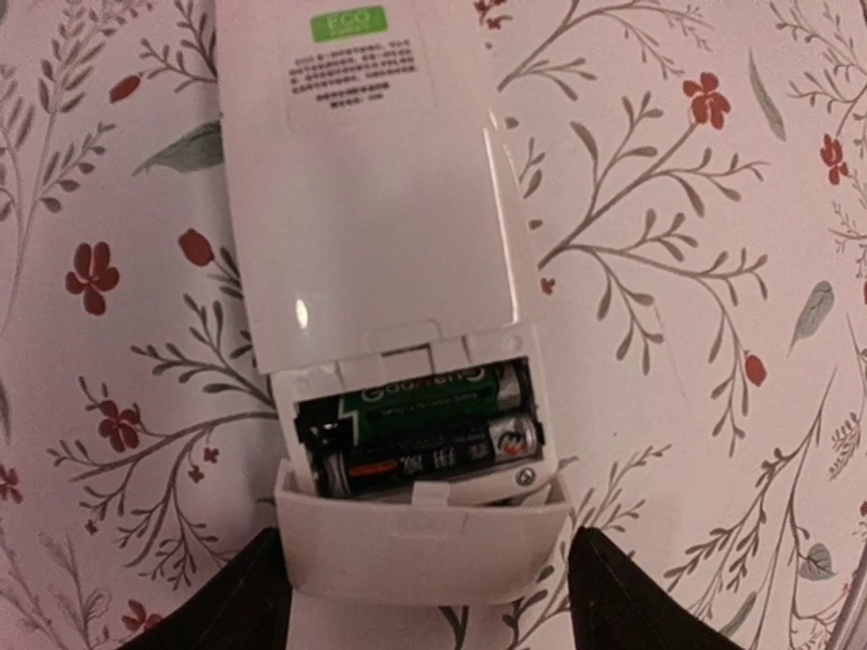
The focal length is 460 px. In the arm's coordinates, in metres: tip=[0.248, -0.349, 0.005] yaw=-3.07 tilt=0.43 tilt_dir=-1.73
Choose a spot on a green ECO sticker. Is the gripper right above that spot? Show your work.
Green ECO sticker: at (335, 26)
Where the gripper would land: (431, 557)
Error right in the image ≈ -0.020 m
Error up in the image ≈ 0.111 m
Image right, in the arm's axes = (cos(yaw), sin(yaw)) = (cos(-3.07), sin(-3.07)) = (-0.997, -0.072)
Image up, in the arm's axes = (-sin(yaw), cos(yaw)) = (0.072, -0.997)
Move = error right × image right + error up × image up = -0.020 × (-0.997, -0.072) + 0.111 × (0.072, -0.997) = (0.028, -0.109) m
New position = tip + move = (0.248, -0.349) + (0.028, -0.109) = (0.276, -0.458) m
Distance to move = √(0.028² + (-0.109)²) = 0.113 m
Lined up (within 0.02 m)? 0.113 ≥ 0.02, so no
